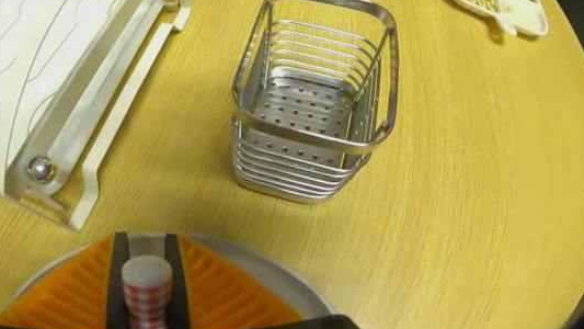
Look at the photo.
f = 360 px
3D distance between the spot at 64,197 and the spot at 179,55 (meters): 0.160
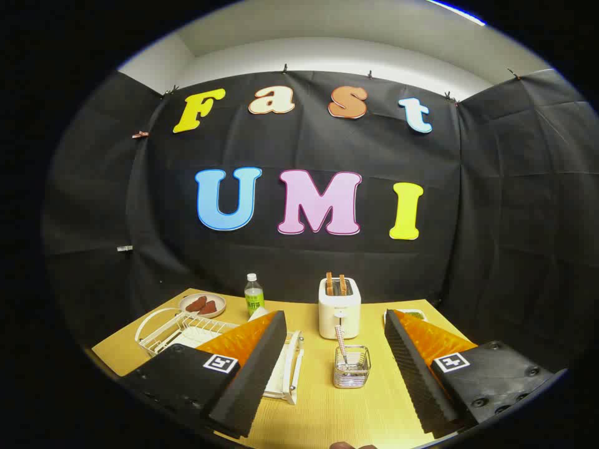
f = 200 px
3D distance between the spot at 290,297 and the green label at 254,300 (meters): 0.324
